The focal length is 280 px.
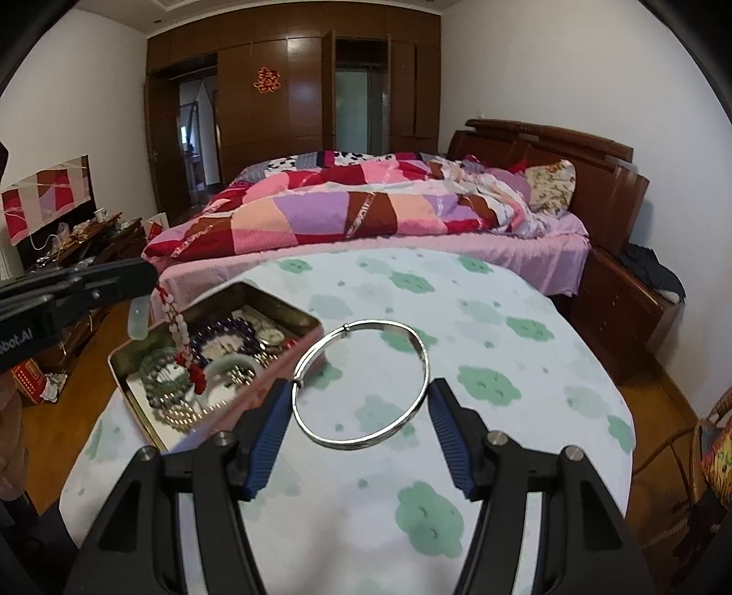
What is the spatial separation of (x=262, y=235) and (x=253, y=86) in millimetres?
2707

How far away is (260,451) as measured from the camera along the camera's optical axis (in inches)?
2.91

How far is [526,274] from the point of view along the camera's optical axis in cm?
100.6

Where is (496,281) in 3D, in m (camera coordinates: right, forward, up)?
(0.220, 0.402, 0.048)

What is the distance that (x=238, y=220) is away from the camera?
33.00 inches

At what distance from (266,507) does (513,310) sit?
0.366 metres

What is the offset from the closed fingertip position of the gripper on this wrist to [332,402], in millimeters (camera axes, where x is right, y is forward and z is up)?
(-23, 119, -46)

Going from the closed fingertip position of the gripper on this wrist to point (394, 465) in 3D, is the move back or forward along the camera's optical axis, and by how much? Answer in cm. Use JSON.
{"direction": "forward", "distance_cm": 6.7}

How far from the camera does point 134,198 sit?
79.78 inches

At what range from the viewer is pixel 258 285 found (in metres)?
0.398

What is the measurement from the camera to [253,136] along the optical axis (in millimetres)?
2518

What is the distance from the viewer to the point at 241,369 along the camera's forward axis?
0.253 m

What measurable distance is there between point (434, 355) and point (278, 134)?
319.8 centimetres

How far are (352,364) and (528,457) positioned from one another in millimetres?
230

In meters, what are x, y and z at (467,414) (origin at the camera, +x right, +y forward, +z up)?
(0.039, 0.088, -0.035)

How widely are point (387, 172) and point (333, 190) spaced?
33.1cm

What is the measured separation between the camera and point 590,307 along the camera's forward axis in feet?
3.415

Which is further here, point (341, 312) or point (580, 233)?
point (580, 233)

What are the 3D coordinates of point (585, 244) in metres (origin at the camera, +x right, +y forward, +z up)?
(1.132, 1.014, 0.336)

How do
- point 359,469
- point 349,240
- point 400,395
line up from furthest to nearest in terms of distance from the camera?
1. point 349,240
2. point 400,395
3. point 359,469

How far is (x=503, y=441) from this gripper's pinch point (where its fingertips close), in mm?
73

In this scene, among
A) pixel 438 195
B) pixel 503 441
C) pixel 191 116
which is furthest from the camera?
pixel 191 116

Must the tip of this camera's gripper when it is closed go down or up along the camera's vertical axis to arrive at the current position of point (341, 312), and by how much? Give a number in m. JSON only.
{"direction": "up", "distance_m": 0.037}

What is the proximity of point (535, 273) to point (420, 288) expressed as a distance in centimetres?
91.8

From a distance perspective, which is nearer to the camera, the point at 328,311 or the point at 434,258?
the point at 328,311

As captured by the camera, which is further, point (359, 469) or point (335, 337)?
point (359, 469)

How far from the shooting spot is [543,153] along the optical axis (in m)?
1.288
